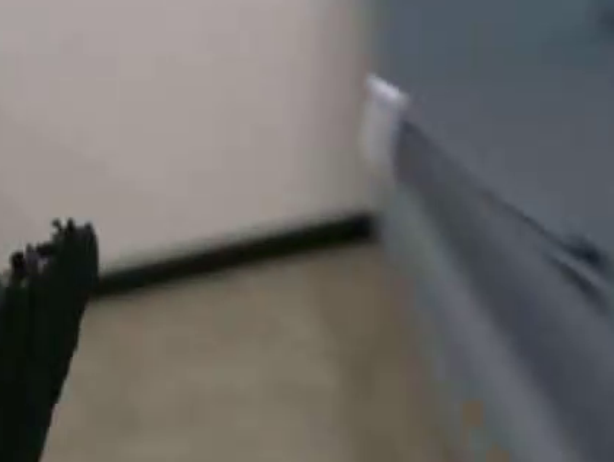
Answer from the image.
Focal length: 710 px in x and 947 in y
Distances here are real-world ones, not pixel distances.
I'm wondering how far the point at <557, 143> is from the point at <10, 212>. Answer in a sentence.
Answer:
That's roughly 973mm.
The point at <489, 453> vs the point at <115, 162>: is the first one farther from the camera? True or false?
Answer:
false
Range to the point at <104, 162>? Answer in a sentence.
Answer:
It's 1270mm away.
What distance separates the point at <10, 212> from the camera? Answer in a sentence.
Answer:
Its depth is about 1271mm.
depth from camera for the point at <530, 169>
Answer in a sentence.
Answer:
I'd estimate 620mm.
